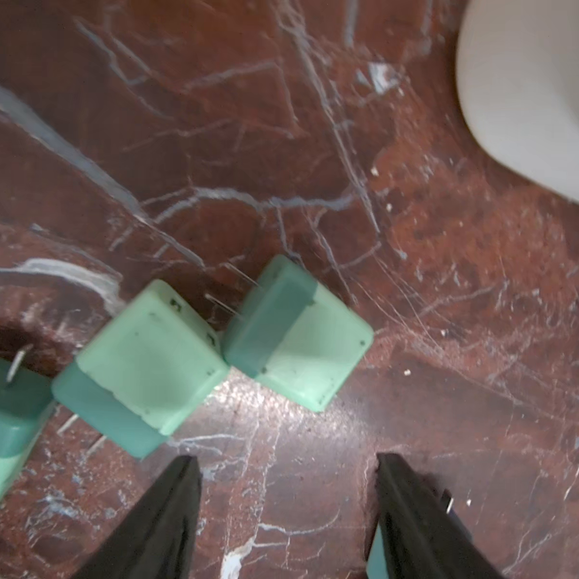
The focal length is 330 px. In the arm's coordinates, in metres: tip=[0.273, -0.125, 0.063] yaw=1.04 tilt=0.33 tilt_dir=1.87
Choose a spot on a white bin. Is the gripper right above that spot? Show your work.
White bin: at (553, 150)
Spot straight below the gripper: (260, 378)
Error right in the picture ≈ 0.091 m
Error up in the picture ≈ 0.087 m
Picture right, in the arm's axes = (cos(yaw), sin(yaw)) = (cos(1.04), sin(1.04)) = (0.506, 0.862)
Picture up, in the arm's axes = (-sin(yaw), cos(yaw)) = (-0.862, 0.506)
Move = error right × picture right + error up × picture up = 0.091 × (0.506, 0.862) + 0.087 × (-0.862, 0.506) = (-0.029, 0.122) m
Goal = tip + move = (0.273, -0.125) + (-0.029, 0.122) = (0.244, -0.003) m
Length of the move = √((-0.029)² + 0.122²) = 0.125 m
Lined up (within 0.02 m)? 0.125 ≥ 0.02, so no
